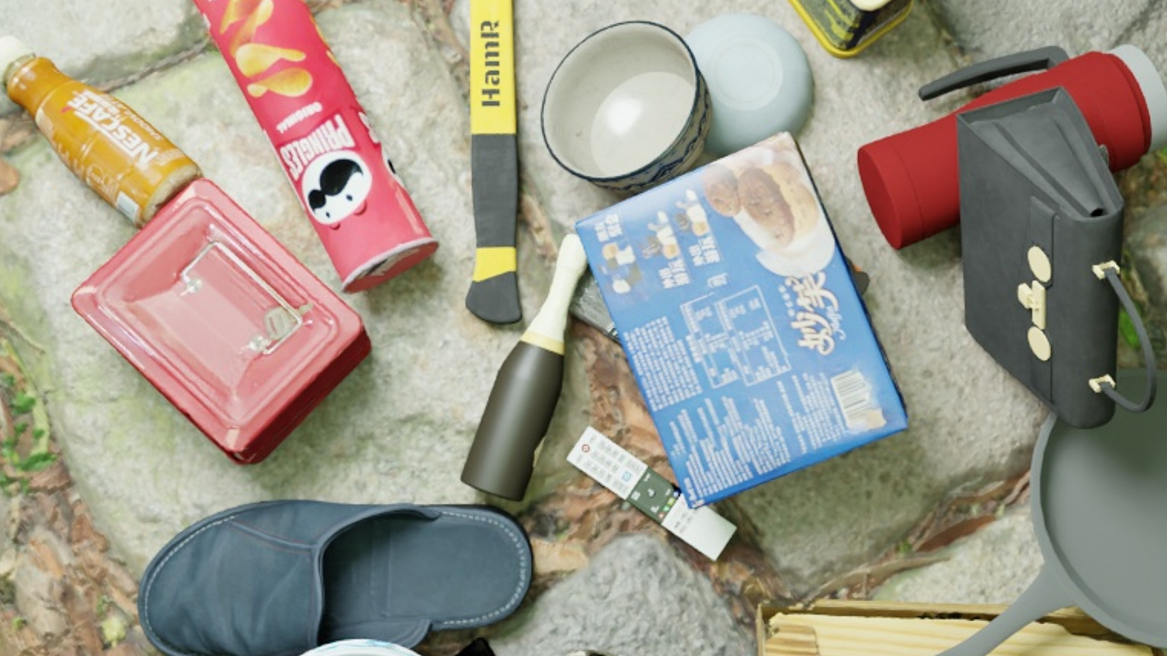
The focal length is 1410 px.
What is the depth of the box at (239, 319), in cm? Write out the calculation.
Endpoints: (134, 234), (315, 407)
True span ~ 16.7 cm
Span in the image = sqrt((315 - 134)**2 + (407 - 234)**2) = 250 px
Distance from the camera = focal length * true span / span in the image = 1410 * 16.7 / 250 = 94.2 cm
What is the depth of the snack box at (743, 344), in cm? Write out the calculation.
Endpoints: (681, 176), (802, 468)
True span ~ 20.8 cm
Span in the image = sqrt((802 - 681)**2 + (468 - 176)**2) = 316 px
Distance from the camera = focal length * true span / span in the image = 1410 * 20.8 / 316 = 92.8 cm
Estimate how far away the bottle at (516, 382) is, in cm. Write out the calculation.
Endpoints: (579, 237), (486, 494)
True span ~ 18.6 cm
Span in the image = sqrt((579 - 486)**2 + (494 - 237)**2) = 273 px
Distance from the camera = focal length * true span / span in the image = 1410 * 18.6 / 273 = 96.1 cm
